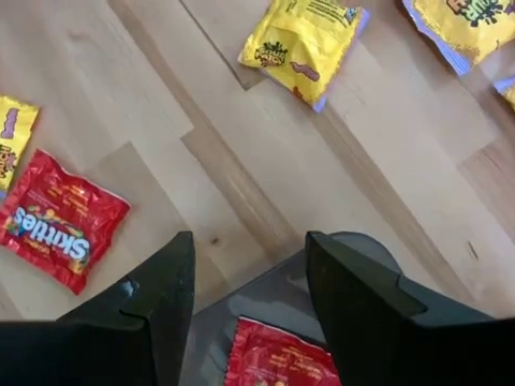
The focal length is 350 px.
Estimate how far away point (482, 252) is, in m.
0.234
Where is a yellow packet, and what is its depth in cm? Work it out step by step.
Position in the image: (307, 32)
Opposite edges: (262, 20), (341, 61)
Apparent span = √((341 - 262)² + (61 - 20)²) = 89 px
Real span ≈ 6.1 cm
Distance from the camera = focal length × real span / apparent span = 350 × 6.1 / 89 = 24.0 cm
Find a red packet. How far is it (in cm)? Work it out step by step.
Position in the image: (59, 216)
Opposite edges: (11, 191), (105, 250)
Apparent span = √((105 - 11)² + (250 - 191)²) = 111 px
Real span ≈ 7.9 cm
Distance from the camera = focal length × real span / apparent span = 350 × 7.9 / 111 = 24.9 cm
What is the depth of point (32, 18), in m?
0.258
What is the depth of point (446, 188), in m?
0.238
